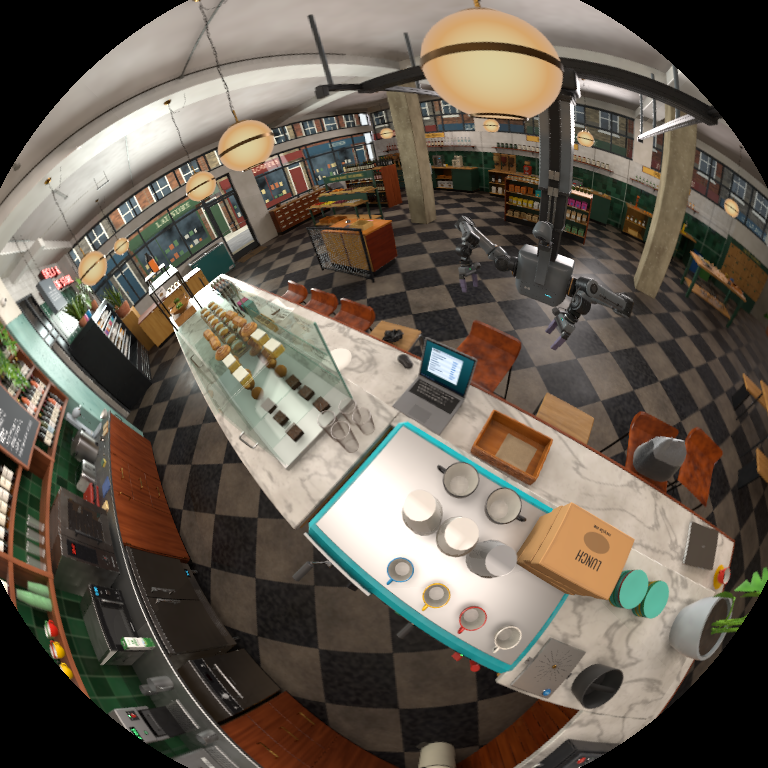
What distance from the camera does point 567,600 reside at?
0.493 meters

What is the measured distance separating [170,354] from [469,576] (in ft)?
19.297

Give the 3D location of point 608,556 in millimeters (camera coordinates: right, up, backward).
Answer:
(439, -337, -289)

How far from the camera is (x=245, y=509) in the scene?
77.43 inches

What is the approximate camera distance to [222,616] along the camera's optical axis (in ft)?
4.310

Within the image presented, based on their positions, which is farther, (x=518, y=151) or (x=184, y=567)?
(x=518, y=151)

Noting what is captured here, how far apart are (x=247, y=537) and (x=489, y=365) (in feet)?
7.840

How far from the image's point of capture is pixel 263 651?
1126 mm

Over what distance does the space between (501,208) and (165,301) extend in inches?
335.66

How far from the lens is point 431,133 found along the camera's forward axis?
19.515 ft

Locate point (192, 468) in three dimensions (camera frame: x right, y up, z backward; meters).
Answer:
(-2.214, -0.977, -2.325)

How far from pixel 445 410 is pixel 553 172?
1.264 meters

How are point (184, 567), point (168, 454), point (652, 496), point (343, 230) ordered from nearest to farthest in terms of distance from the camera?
point (652, 496) < point (184, 567) < point (168, 454) < point (343, 230)

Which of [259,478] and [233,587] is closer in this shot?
[259,478]

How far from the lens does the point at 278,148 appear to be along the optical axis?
5208mm

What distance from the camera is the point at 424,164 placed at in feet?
13.194

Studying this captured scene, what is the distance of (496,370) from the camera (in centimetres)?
148.9

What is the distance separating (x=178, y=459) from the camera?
2.434 meters

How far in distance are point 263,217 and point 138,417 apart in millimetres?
6671

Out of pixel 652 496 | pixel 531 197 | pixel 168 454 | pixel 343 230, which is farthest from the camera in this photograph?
pixel 531 197

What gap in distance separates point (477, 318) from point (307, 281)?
3021 millimetres

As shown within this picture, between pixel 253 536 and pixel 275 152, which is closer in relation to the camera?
pixel 253 536

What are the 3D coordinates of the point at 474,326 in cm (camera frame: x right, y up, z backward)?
(60.8, 38.6, -164.6)
